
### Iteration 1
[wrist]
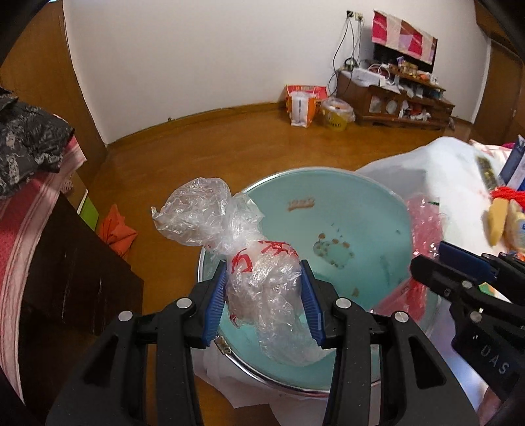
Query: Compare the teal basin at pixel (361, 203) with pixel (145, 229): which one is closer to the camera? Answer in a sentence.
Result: Of pixel (145, 229) and the teal basin at pixel (361, 203), the one nearer the lens is the teal basin at pixel (361, 203).
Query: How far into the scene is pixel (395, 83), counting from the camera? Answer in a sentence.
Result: The depth of pixel (395, 83) is 117.4 cm.
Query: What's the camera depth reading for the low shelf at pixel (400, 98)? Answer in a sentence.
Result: The low shelf at pixel (400, 98) is at a depth of 126.8 cm.

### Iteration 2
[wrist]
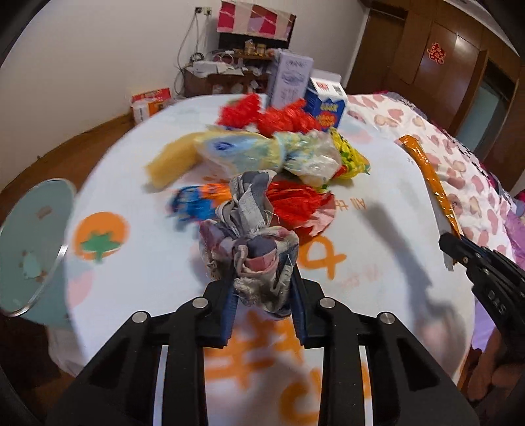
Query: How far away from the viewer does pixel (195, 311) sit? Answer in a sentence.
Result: Pixel (195, 311) has a depth from the camera of 7.1 cm.

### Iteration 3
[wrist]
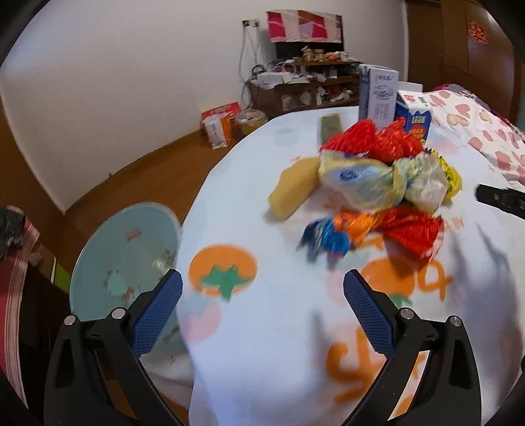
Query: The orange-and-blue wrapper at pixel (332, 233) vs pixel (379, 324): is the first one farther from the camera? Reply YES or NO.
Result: YES
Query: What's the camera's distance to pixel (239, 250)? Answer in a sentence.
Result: From the viewpoint of this photo, pixel (239, 250) is 18.7 cm away.
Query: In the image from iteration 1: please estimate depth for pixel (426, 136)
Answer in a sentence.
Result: The distance between the lens and pixel (426, 136) is 143.9 cm.
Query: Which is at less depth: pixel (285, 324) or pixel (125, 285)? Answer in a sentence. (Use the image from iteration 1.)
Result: For pixel (285, 324) versus pixel (125, 285), closer to the camera is pixel (285, 324).

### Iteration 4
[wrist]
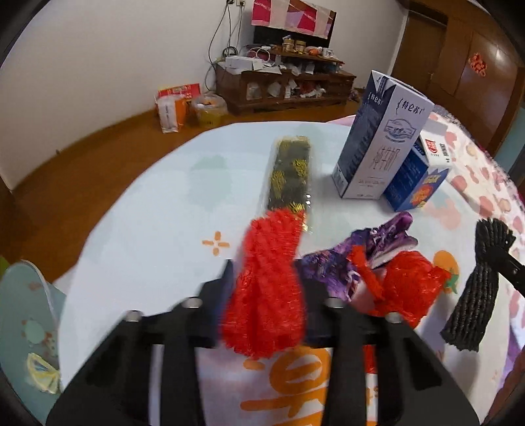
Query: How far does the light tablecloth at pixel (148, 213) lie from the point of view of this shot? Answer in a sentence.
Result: Seen from the camera, the light tablecloth at pixel (148, 213) lies at a depth of 15.8 cm.
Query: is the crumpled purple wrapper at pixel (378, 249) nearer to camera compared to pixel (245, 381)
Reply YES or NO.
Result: NO
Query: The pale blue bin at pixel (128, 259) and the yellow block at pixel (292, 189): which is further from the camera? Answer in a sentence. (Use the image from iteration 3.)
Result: Of the pale blue bin at pixel (128, 259) and the yellow block at pixel (292, 189), the one sitting further away is the pale blue bin.
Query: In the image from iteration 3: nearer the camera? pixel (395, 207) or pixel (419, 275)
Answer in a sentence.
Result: Of pixel (395, 207) and pixel (419, 275), nearest the camera position is pixel (419, 275).
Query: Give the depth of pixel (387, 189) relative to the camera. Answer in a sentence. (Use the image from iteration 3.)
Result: Judging by eye, pixel (387, 189) is 15.8 cm from the camera.
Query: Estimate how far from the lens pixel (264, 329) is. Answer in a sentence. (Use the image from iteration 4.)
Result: Judging by eye, pixel (264, 329) is 7.0 cm from the camera.
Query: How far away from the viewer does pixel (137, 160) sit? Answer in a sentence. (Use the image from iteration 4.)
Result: Pixel (137, 160) is at a depth of 111.9 cm.
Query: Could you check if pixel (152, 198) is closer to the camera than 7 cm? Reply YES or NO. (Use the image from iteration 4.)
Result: NO
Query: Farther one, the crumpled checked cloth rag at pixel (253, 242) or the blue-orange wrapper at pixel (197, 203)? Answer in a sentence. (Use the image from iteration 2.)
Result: Out of the crumpled checked cloth rag at pixel (253, 242) and the blue-orange wrapper at pixel (197, 203), the one further from the camera is the blue-orange wrapper.
